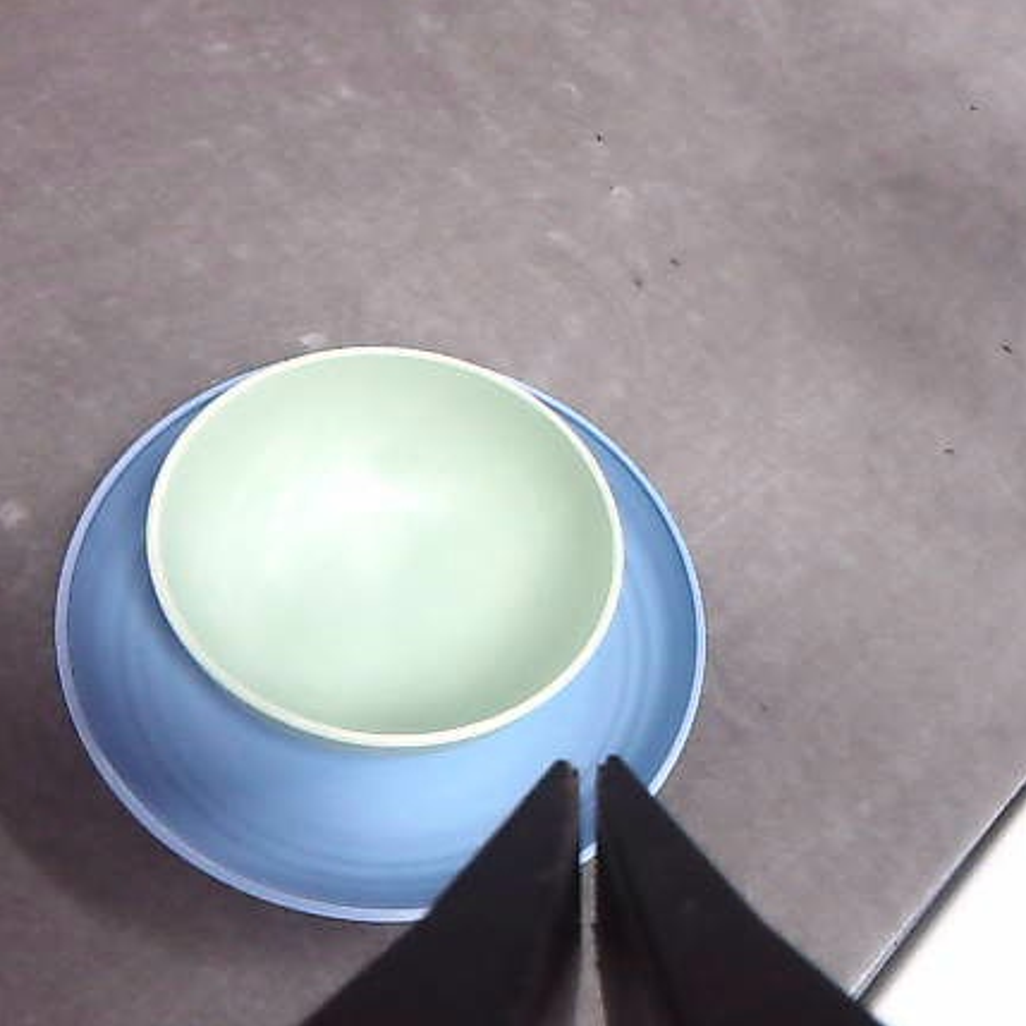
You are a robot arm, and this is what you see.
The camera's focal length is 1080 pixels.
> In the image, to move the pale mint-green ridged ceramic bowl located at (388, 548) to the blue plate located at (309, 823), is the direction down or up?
Down
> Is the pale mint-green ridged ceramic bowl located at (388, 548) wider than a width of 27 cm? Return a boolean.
False
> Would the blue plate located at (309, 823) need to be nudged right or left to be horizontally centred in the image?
Right
